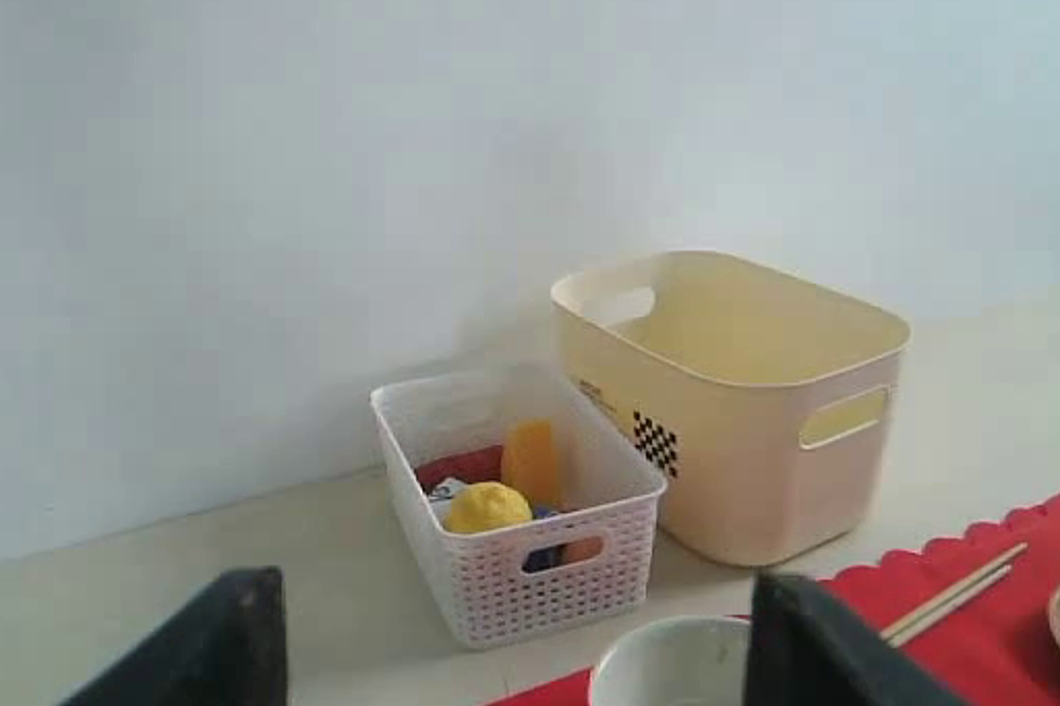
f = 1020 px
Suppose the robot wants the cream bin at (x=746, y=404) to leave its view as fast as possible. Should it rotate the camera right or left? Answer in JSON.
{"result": "left"}
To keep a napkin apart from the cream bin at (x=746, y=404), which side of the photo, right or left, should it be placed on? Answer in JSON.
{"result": "left"}
